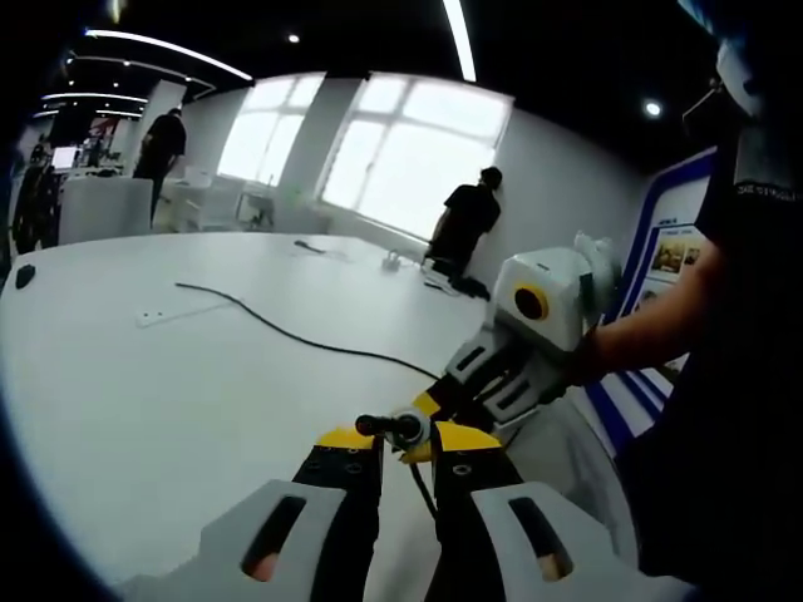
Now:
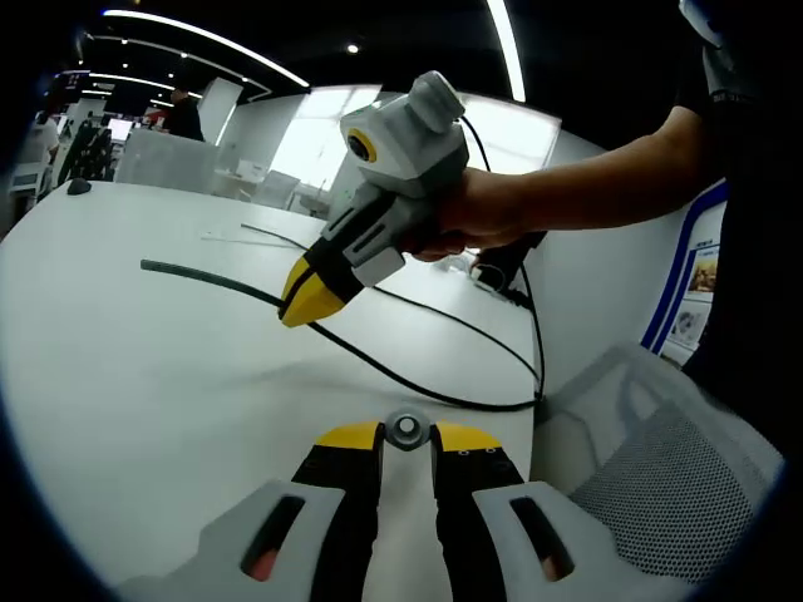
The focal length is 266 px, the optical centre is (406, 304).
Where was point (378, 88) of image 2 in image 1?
[322, 75]
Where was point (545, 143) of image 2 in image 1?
[497, 122]
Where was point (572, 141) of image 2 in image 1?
[526, 118]
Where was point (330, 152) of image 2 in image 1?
[276, 146]
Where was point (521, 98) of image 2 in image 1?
[471, 77]
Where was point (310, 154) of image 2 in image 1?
[256, 151]
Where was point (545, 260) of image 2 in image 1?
[500, 242]
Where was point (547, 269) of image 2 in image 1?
[503, 251]
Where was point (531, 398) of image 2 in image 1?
hidden
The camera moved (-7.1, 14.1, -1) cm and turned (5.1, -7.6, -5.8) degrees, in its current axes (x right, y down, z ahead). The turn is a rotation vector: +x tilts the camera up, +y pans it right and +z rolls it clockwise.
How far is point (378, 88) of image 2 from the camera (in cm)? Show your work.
Same point in image 1: (322, 75)
Lens distortion: too large to triangulate
Estimated depth ≈ 292.2 cm
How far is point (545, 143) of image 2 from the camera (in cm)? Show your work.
Same point in image 1: (497, 122)
Lens distortion: too large to triangulate
Estimated depth ≈ 203.9 cm
